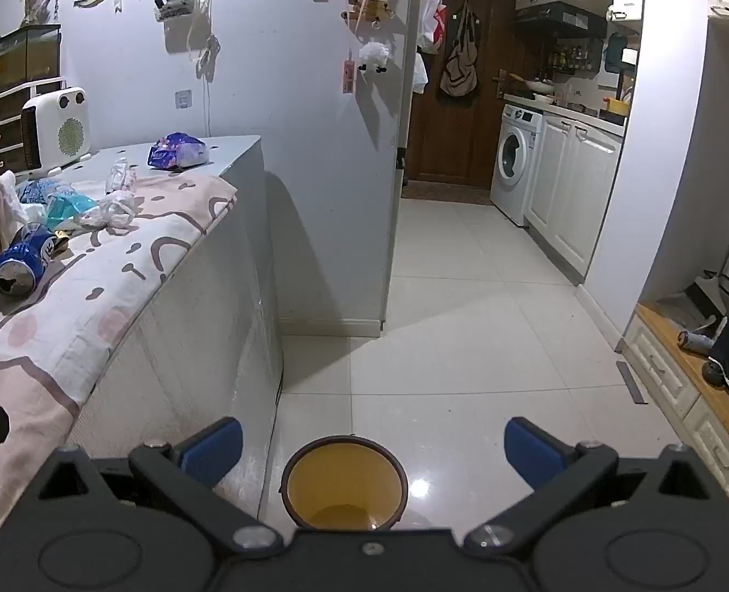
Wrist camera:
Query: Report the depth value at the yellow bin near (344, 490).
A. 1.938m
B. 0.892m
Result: B. 0.892m
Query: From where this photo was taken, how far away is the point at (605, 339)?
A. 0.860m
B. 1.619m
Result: B. 1.619m
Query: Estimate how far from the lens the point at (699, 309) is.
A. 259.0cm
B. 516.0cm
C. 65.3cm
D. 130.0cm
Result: D. 130.0cm
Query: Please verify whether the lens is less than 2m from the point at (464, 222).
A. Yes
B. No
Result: B. No
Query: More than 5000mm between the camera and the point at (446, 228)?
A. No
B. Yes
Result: A. No
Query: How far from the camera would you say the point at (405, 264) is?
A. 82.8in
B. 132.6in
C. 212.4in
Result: A. 82.8in
